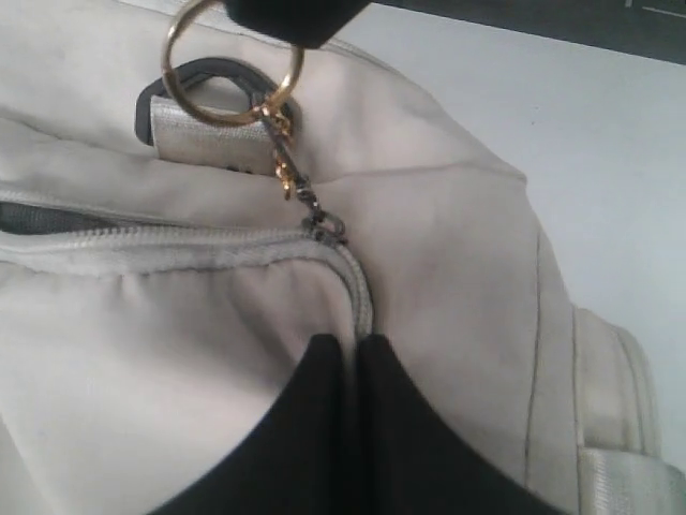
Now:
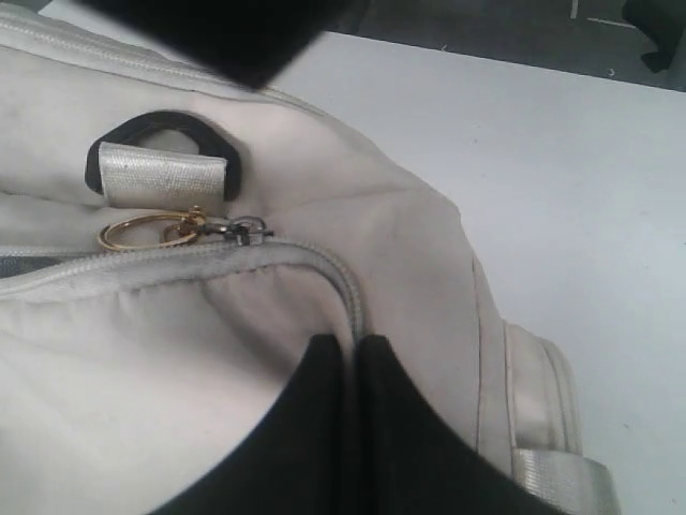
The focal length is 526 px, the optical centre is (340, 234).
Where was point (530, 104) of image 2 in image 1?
[597, 88]
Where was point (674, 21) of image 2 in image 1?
out of view
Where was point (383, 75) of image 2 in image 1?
[440, 53]
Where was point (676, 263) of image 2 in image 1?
out of view
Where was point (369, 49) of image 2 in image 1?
[426, 26]
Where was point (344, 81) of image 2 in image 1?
[399, 58]
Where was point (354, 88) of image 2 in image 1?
[409, 66]
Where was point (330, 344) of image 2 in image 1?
on the gripper
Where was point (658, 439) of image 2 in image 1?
out of view
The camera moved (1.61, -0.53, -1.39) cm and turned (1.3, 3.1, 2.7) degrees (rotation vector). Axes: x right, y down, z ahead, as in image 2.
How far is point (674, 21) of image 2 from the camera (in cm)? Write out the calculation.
Match in image 1: out of view, so can't triangulate
Estimated depth ~ 94.0 cm
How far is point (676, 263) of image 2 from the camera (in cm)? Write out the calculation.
Match in image 1: out of view, so can't triangulate
Estimated depth ~ 37.4 cm
